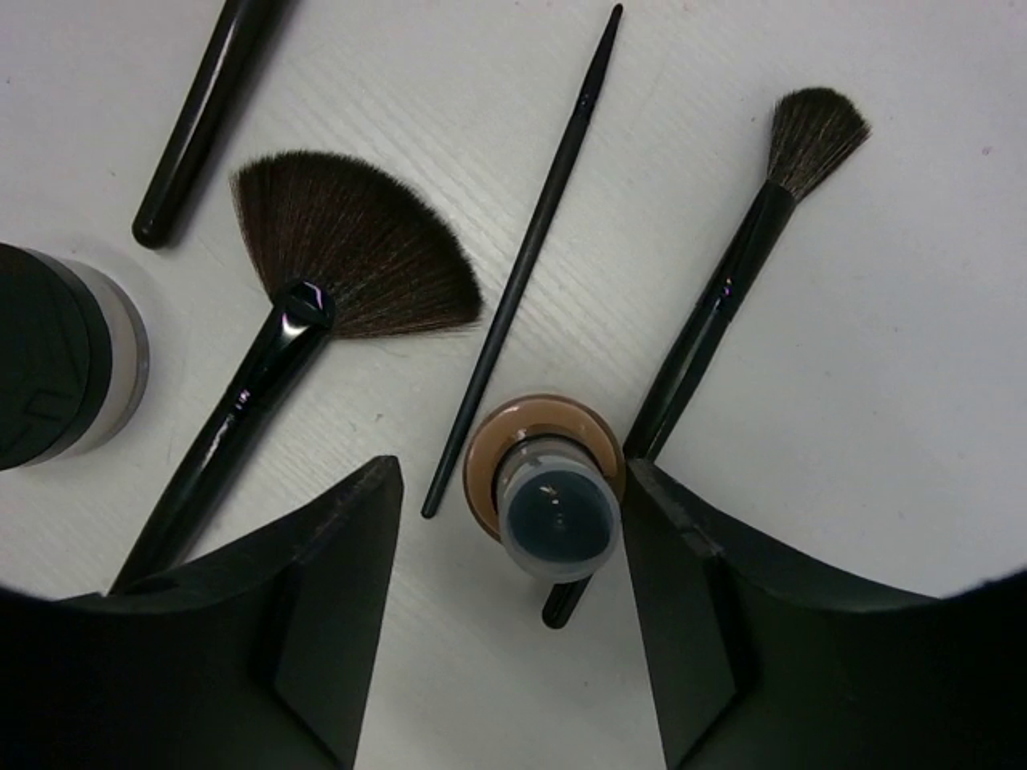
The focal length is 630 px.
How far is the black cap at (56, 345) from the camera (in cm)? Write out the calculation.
Physical span ≈ 5.1 cm
Edges: (56, 262), (56, 454)
Apparent span = 454 − 262 = 192 px
Depth = focal length × physical span / apparent span = 630 × 5.1 / 192 = 16.7 cm
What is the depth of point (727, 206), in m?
0.188
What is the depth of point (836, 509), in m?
0.190
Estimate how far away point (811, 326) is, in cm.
18.9
